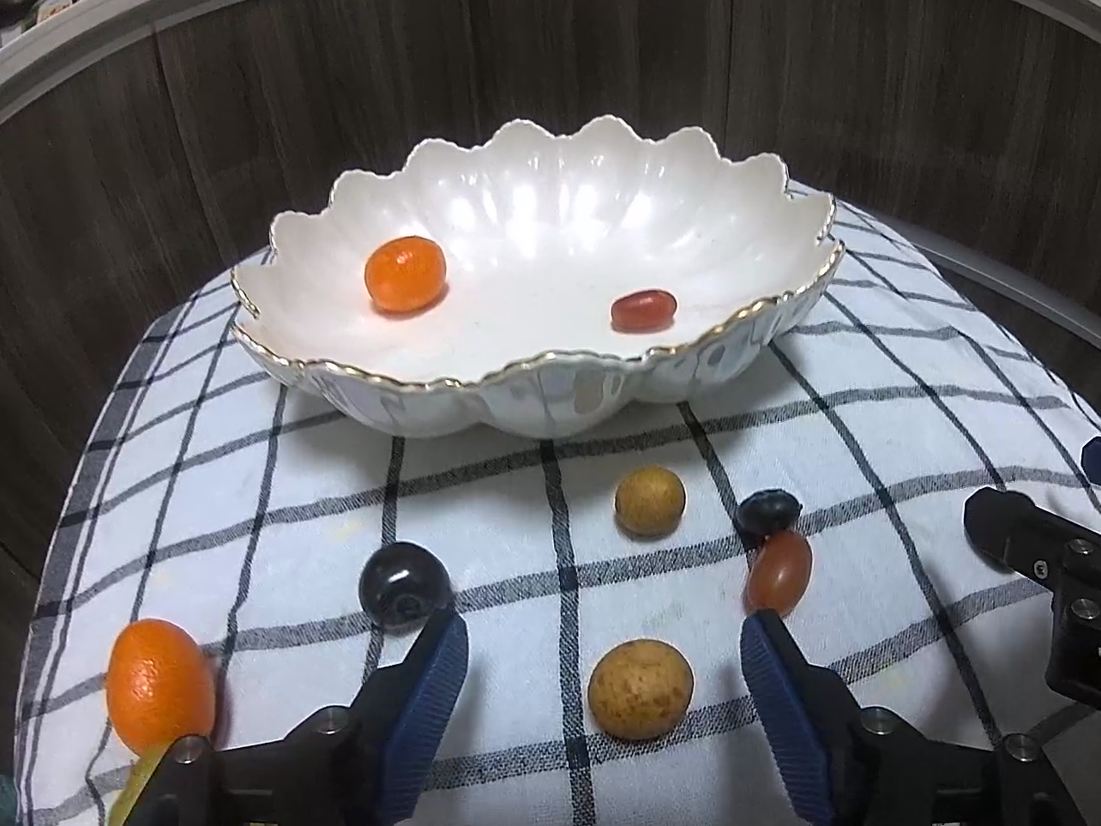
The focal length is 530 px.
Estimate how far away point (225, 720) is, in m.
0.126
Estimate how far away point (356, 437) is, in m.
0.208
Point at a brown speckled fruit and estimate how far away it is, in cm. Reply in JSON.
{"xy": [640, 689], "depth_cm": 11.9}
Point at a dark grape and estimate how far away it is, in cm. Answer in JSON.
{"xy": [405, 586], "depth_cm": 14.3}
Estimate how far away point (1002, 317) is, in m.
0.466
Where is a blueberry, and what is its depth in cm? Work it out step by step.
Location: (769, 510)
Endpoints: (737, 531), (795, 497)
Span in the image = sqrt((795 - 737)**2 + (531 - 497)**2) = 67 px
Real span ~ 2.2 cm
Distance from the camera = focal length * real span / span in the image = 530 * 2.2 / 67 = 17.4 cm
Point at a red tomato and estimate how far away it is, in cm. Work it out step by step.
Location: (642, 311)
Endpoints: (611, 315), (676, 309)
Span in the image = sqrt((676 - 611)**2 + (315 - 309)**2) = 65 px
Real span ~ 3.0 cm
Distance from the camera = focal length * real span / span in the image = 530 * 3.0 / 65 = 24.5 cm
